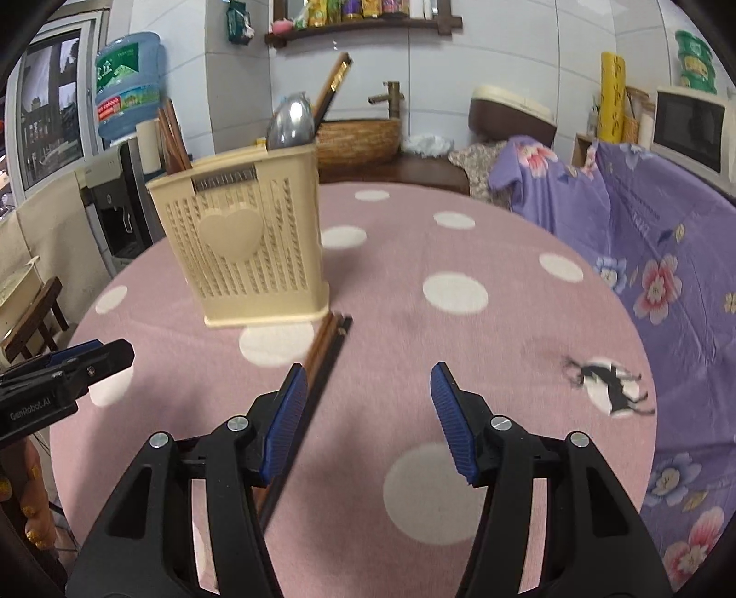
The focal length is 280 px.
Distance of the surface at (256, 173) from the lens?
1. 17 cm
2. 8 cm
1
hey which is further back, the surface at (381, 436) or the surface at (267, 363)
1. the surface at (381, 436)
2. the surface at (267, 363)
2
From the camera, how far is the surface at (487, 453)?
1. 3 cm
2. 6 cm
2
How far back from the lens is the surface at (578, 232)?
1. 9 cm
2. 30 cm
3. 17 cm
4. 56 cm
4
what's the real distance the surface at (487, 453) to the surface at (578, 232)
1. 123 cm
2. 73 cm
2
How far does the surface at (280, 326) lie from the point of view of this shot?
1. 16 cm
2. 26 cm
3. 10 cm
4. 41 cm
2
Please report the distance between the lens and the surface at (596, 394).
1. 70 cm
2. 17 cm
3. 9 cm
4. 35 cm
2
